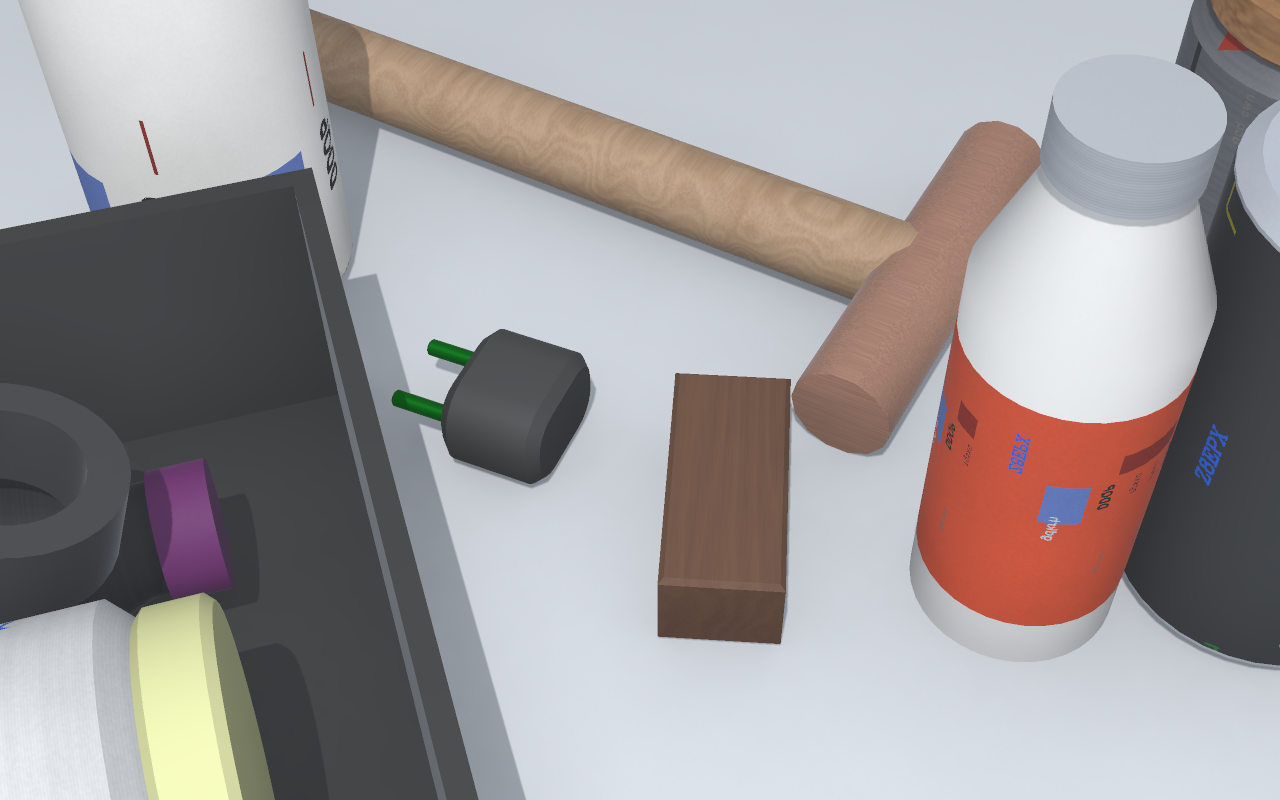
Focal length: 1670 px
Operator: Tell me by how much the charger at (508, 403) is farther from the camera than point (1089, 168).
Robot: Depth difference is 11.6 cm.
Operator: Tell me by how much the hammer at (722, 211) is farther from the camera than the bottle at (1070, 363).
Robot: Depth difference is 14.5 cm.
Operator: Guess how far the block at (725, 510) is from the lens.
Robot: That's 38.5 cm.
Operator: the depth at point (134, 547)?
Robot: It's roughly 36.0 cm from the lens.
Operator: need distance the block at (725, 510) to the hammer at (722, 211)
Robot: It comes to 10.5 cm.
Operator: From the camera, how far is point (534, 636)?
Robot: Point (534, 636) sits about 39.0 cm away.
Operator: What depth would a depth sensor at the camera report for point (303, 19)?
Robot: It's about 40.6 cm away.
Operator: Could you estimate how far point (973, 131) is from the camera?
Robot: Roughly 47.2 cm.
